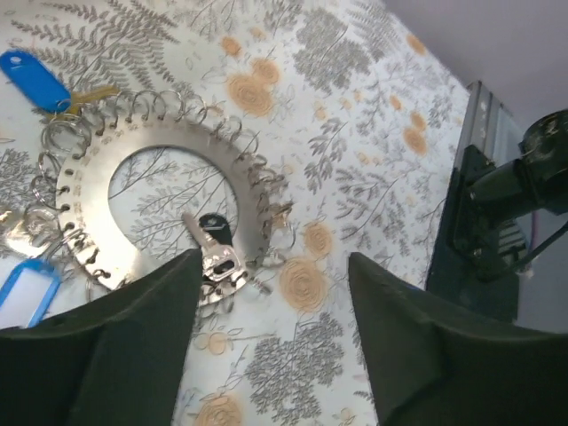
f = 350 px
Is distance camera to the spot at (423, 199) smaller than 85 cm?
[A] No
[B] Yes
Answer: B
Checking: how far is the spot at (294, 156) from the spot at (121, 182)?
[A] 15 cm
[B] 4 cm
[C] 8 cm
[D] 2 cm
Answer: A
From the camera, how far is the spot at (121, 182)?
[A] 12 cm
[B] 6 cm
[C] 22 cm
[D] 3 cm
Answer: C
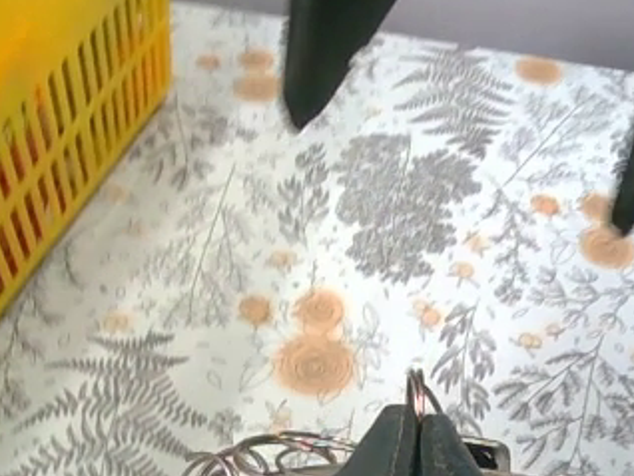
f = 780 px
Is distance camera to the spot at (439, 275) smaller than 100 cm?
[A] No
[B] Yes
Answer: B
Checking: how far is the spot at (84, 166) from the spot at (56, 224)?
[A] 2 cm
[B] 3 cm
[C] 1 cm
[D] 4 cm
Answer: D
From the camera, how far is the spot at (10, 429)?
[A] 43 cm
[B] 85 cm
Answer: A
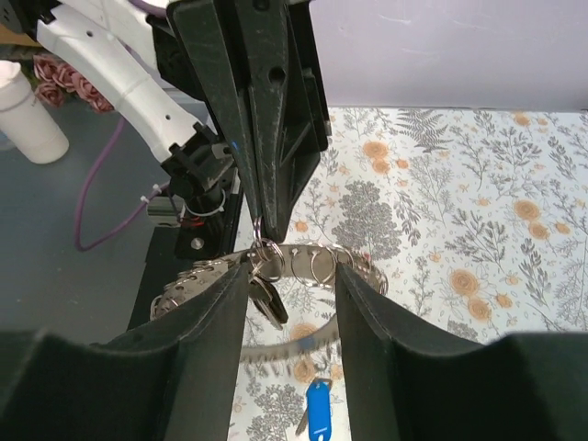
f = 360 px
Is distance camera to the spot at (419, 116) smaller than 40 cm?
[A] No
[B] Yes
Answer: A
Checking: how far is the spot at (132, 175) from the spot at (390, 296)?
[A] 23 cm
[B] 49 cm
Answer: B
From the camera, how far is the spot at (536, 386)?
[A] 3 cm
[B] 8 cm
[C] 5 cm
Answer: A
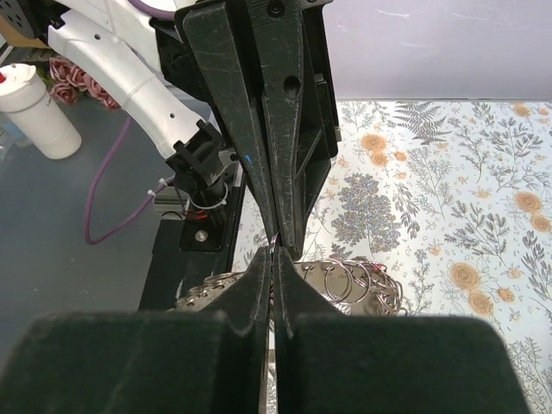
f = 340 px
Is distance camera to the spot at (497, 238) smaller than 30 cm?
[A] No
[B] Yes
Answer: A
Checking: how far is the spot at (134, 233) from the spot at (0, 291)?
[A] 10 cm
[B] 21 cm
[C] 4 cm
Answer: B
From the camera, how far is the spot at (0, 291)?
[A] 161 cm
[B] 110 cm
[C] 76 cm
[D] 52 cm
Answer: D
